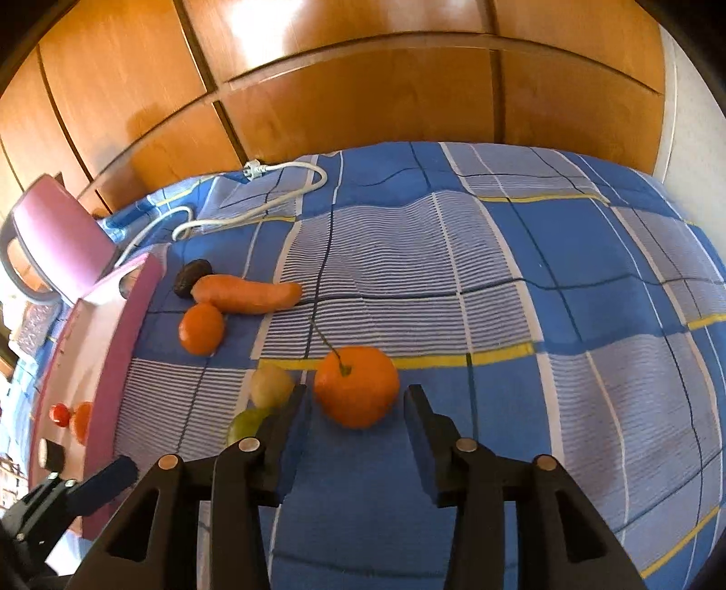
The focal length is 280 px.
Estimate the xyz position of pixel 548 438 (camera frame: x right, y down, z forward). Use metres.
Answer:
(0.092, 0.058, 0.101)

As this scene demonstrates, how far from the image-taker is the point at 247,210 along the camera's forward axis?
0.900ft

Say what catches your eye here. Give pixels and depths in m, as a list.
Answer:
- green fruit (247, 425): 0.117 m
- blue checked bed (590, 272): 0.150 m
- carrot (247, 295): 0.184 m
- stemmed orange (356, 393): 0.115 m
- small yellow fruit (271, 386): 0.136 m
- dark fruit (188, 277): 0.216 m

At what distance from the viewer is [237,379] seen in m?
0.165

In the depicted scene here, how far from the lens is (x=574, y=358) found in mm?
122

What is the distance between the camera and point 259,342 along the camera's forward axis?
180 mm

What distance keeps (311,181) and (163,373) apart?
0.253m

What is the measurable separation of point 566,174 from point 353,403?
1.107ft

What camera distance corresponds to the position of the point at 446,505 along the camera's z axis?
0.206 ft

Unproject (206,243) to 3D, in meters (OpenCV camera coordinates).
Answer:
(-0.161, -0.078, 0.260)

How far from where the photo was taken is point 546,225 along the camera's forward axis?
0.613ft

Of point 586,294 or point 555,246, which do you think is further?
point 555,246

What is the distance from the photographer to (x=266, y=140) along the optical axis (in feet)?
1.114

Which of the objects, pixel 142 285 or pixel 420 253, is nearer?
pixel 420 253

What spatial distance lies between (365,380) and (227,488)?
73mm

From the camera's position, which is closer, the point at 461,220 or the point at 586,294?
the point at 586,294

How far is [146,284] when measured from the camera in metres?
0.235

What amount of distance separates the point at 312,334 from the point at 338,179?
0.202 meters
